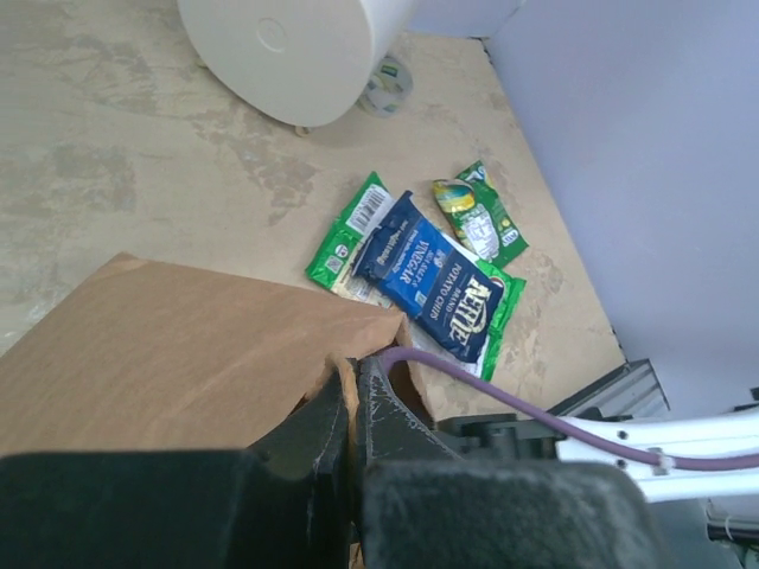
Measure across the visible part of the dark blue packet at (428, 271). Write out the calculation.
Actual size: about 20.5 cm
Edges: (376, 227), (489, 322)
Size in pixels = sqrt((489 - 376)^2 + (322 - 227)^2) = 148 px
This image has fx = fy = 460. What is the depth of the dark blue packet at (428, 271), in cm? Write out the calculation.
Distance from the camera = focal length * actual size / size in pixels = 460 * 20.5 / 148 = 63.7 cm
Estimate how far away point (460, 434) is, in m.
0.308
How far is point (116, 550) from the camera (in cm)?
2.9
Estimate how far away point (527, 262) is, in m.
0.793
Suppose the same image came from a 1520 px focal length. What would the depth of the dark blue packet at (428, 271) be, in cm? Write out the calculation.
Distance from the camera = focal length * actual size / size in pixels = 1520 * 20.5 / 148 = 210.5 cm
